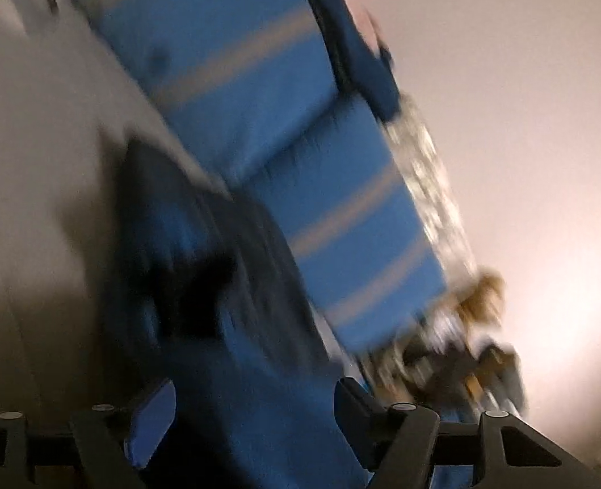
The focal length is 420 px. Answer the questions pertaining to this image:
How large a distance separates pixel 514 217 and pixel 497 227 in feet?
0.240

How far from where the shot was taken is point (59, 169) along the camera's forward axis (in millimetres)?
314

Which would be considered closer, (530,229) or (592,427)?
(530,229)

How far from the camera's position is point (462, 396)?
3.623ft

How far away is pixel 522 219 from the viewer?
132.5cm

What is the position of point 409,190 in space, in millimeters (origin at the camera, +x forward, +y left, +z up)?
(944, -251, 126)

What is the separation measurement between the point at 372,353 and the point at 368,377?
0.214ft

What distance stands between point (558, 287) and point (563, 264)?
0.113 metres

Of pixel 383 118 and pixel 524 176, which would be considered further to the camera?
pixel 524 176

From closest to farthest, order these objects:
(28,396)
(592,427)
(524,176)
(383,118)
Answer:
(28,396), (383,118), (524,176), (592,427)

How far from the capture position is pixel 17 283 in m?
0.217

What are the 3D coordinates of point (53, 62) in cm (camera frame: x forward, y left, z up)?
(38.7, 27.1, 21.6)

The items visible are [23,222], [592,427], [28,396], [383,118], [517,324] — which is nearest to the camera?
[28,396]

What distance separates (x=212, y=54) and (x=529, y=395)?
2.156m

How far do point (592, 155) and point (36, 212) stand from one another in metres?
1.620

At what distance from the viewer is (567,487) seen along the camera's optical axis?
0.057m

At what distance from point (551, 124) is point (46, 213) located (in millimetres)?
1408

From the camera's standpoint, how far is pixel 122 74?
56.5cm

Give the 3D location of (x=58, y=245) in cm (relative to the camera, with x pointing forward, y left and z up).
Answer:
(27.1, 17.5, 0.3)

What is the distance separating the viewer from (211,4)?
21.70 inches

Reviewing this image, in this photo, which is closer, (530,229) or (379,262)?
(379,262)

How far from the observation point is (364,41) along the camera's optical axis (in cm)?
75.5

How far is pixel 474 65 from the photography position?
3.442 ft
